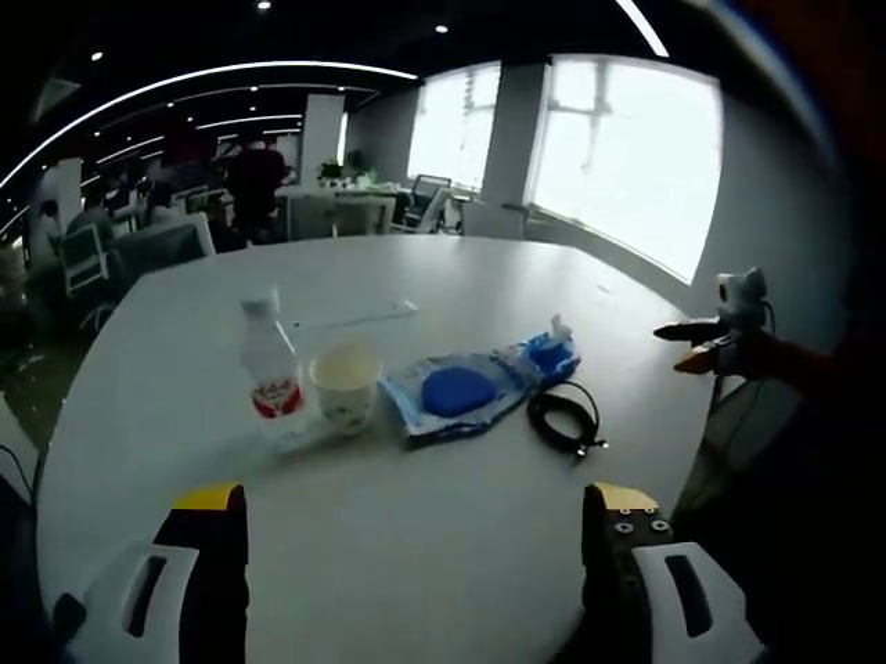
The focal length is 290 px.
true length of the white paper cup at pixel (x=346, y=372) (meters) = 0.095
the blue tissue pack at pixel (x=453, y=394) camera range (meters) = 0.356
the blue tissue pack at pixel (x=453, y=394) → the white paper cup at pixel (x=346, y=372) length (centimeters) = 13.6
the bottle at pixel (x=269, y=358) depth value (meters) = 0.211
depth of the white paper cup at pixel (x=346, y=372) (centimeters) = 28.5
